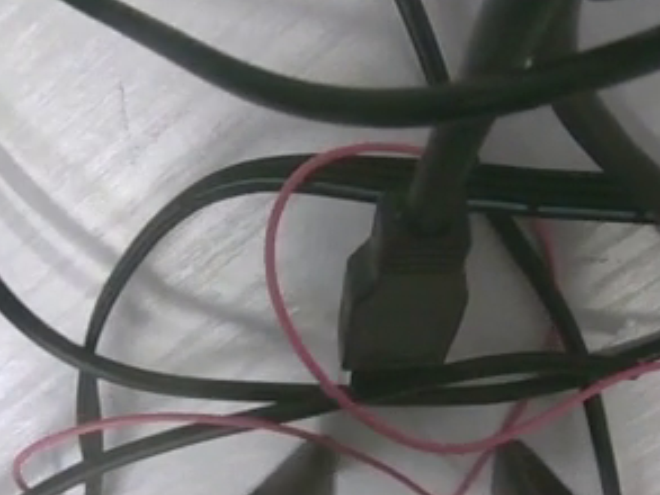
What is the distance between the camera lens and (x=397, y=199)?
0.327 feet

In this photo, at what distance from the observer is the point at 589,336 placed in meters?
0.135

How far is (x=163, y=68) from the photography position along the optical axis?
0.429ft

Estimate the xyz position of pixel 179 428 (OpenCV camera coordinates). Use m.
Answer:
(-0.025, 0.030, 0.146)

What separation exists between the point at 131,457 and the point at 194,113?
0.188 feet

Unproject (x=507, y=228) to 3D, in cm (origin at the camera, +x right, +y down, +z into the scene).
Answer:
(2.6, -0.3, 13.0)

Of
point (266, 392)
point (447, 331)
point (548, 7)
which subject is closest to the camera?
point (548, 7)

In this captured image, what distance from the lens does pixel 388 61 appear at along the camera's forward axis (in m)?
0.127

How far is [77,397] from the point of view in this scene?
14.7 centimetres

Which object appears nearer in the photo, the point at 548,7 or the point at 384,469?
the point at 548,7

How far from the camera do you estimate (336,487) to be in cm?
14.9

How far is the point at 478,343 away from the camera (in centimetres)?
13.7

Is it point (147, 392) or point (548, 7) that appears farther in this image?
point (147, 392)

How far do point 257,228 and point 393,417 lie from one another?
3.8 cm

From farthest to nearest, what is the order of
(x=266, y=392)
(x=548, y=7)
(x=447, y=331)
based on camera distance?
(x=266, y=392), (x=447, y=331), (x=548, y=7)

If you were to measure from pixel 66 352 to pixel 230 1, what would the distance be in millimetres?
59

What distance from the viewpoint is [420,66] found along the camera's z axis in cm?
12.7

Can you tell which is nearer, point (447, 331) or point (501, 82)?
point (501, 82)

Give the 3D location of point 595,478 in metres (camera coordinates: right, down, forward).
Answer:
(0.045, 0.039, 0.143)

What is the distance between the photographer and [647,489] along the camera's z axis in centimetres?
14.3

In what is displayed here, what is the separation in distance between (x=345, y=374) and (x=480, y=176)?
0.039 metres

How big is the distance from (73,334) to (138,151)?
3.2cm
